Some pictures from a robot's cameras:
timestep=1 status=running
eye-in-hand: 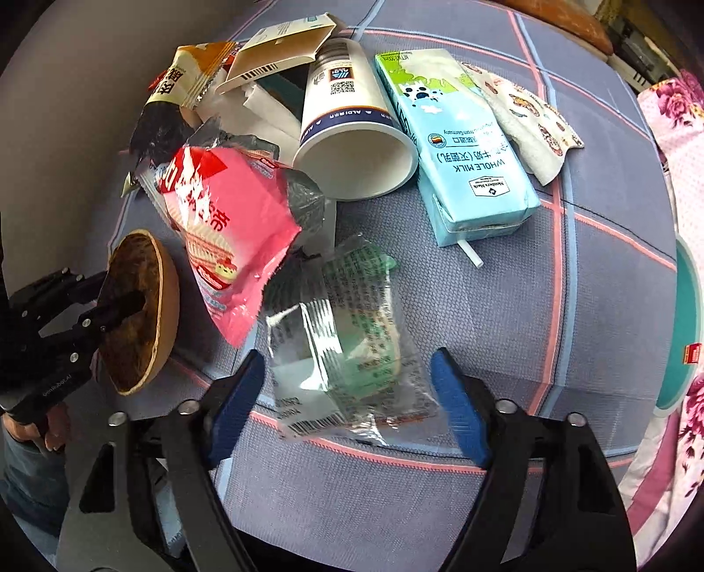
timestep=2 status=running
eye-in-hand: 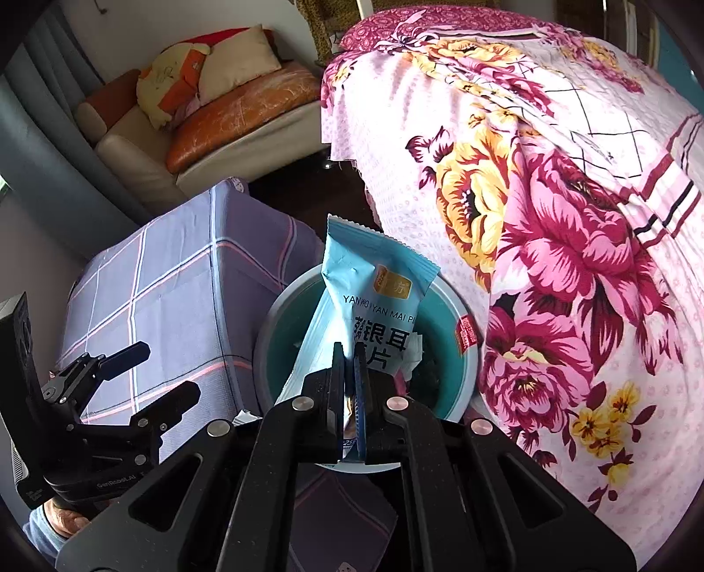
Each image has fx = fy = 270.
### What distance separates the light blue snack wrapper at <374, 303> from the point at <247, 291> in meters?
0.230 m

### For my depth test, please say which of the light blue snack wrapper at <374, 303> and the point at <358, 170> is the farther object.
the point at <358, 170>

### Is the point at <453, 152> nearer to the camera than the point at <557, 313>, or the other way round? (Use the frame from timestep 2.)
the point at <557, 313>

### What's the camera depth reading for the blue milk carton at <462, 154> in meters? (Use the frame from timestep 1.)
0.104 m

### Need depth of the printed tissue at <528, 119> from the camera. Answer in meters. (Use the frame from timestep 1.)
0.117 m

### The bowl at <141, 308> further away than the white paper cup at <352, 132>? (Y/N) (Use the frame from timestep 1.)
Y

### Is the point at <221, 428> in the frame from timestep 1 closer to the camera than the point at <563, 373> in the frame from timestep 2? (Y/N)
Y

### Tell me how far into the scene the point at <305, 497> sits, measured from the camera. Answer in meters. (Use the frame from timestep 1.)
0.120 m

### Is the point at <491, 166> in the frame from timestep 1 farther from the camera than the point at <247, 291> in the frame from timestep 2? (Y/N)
N

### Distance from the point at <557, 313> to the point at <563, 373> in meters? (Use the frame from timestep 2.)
0.040 m

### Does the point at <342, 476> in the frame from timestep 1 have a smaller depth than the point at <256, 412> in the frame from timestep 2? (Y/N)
Y

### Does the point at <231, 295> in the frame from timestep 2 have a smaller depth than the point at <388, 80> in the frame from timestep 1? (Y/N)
N

